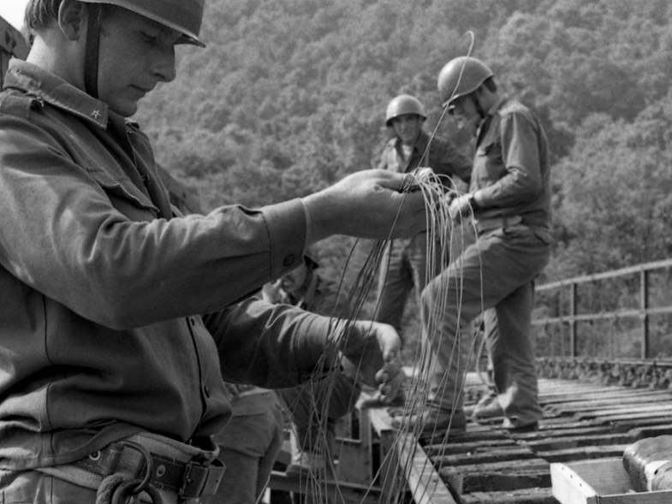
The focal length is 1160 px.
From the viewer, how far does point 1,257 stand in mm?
1890

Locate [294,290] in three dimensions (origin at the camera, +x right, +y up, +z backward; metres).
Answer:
(-0.24, -0.23, -6.88)

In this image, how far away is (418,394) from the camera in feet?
10.0

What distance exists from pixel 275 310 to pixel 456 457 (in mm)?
3027

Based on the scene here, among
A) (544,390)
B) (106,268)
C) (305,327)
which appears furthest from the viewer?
(544,390)

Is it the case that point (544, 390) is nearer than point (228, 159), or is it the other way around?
point (544, 390)

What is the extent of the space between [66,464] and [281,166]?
2583 inches

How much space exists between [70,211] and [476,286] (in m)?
4.18

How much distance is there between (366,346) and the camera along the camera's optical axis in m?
2.52

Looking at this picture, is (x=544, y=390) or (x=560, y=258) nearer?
(x=544, y=390)

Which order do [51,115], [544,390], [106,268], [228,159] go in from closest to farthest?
[106,268], [51,115], [544,390], [228,159]

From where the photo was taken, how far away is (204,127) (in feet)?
250

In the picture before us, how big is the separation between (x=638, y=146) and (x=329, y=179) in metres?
15.9

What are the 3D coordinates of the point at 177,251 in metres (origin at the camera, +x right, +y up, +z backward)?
(-0.24, 0.00, -1.79)

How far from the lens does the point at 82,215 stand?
5.90 ft

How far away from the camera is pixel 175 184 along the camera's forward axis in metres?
3.29

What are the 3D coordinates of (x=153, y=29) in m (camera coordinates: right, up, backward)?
(-0.33, 0.41, -2.16)

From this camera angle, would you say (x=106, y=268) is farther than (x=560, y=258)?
No

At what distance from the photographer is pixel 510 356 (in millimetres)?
6501

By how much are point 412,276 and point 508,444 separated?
1772mm

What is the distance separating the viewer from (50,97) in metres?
2.09

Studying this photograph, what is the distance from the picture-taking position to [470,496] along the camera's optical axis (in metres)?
4.28

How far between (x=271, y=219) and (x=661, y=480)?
4.58 ft
